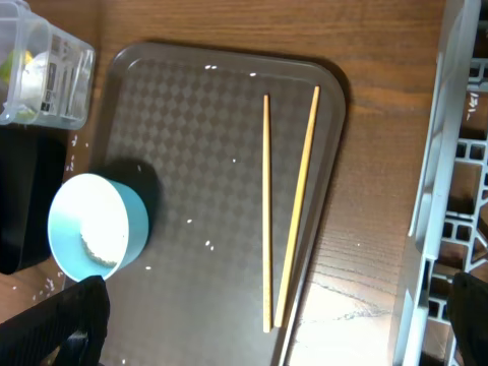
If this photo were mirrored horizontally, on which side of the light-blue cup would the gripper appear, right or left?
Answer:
Left.
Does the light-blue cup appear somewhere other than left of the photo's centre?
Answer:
No.
